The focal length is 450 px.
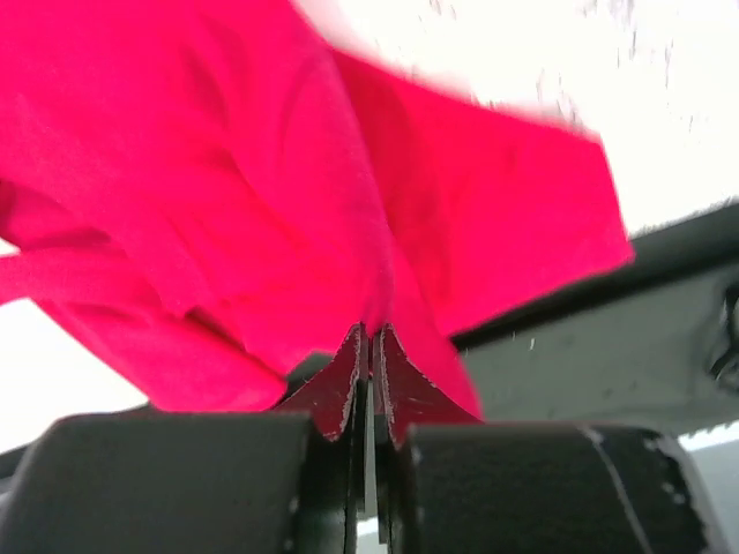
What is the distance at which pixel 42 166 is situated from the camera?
202 mm

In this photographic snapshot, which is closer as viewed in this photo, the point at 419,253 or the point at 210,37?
the point at 210,37

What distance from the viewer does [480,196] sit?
0.731 ft

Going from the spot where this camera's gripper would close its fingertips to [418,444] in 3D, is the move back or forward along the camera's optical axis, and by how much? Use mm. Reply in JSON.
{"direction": "back", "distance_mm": 116}

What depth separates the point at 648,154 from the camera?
0.712ft

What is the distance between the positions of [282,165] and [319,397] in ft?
0.450

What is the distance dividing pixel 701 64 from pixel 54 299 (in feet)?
1.080

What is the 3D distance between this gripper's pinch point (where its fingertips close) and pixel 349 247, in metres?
0.065

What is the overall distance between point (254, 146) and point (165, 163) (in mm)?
43

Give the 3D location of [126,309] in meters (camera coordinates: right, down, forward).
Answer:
(-0.130, 0.016, 0.233)

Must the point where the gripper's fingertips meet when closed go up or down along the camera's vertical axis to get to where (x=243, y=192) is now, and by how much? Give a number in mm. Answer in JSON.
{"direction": "up", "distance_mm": 60}

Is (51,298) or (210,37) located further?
(51,298)

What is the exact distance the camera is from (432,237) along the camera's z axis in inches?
9.09

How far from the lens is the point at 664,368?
26.7 centimetres

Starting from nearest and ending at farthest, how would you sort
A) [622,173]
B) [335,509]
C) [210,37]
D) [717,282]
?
[335,509] < [210,37] < [622,173] < [717,282]

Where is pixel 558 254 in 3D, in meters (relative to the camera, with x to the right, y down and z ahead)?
(0.095, -0.013, 0.236)

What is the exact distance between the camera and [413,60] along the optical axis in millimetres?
201

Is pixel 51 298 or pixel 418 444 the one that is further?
pixel 51 298

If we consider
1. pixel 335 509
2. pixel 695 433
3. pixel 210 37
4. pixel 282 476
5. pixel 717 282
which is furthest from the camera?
pixel 695 433

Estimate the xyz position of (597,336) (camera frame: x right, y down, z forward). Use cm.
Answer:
(12.8, 3.3, 26.0)

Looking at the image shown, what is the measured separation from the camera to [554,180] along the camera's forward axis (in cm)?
21.8

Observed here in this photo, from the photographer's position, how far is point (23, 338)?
0.269 meters

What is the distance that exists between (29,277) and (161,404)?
0.320ft

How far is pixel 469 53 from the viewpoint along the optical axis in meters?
0.200

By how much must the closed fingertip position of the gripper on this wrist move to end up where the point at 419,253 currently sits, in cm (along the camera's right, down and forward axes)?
(2.4, -3.2, 8.4)

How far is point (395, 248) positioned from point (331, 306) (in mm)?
47

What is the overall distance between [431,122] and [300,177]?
0.214 feet
